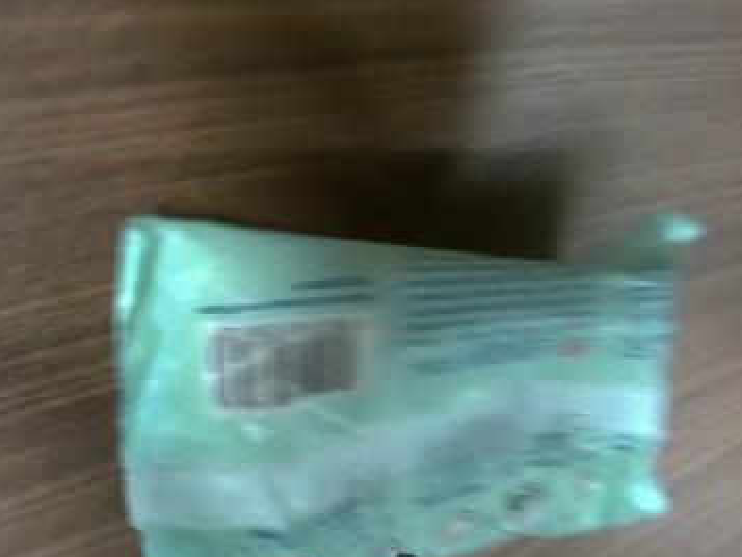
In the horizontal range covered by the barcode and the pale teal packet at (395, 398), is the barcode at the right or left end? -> Left.
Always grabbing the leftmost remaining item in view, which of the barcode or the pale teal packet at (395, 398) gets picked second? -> The pale teal packet.
